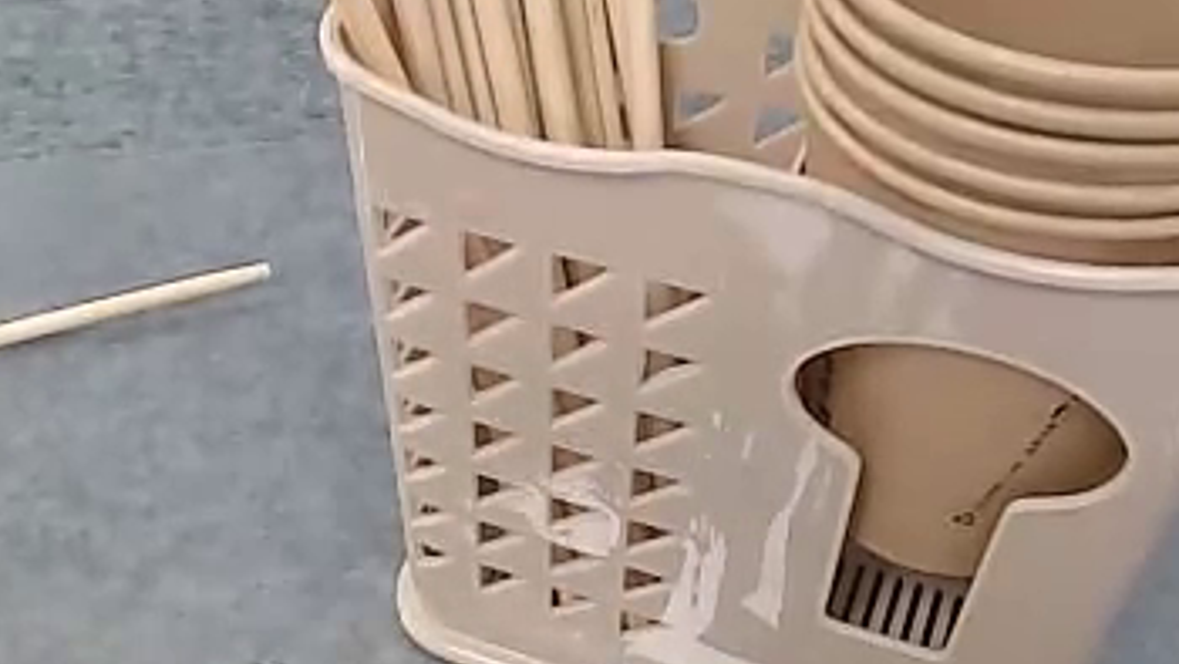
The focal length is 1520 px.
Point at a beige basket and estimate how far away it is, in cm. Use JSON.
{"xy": [628, 493], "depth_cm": 27.5}
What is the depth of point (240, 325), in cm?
41.5
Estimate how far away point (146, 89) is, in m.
0.484
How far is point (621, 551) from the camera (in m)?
0.289
